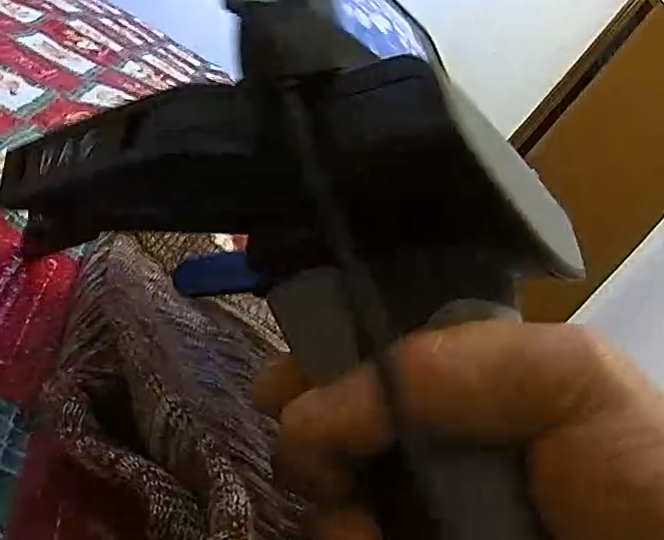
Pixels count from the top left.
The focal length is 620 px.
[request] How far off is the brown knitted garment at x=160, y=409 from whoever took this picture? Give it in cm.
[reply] Around 14.3 centimetres
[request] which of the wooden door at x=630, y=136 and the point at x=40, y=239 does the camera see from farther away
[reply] The wooden door at x=630, y=136
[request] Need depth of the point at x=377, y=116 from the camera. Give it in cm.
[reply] Around 10.4 centimetres
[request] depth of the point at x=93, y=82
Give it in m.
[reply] Around 0.498 metres
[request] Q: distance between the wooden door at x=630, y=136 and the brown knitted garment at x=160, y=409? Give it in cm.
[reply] Around 280.6 centimetres
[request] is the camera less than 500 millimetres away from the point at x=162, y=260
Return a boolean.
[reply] True
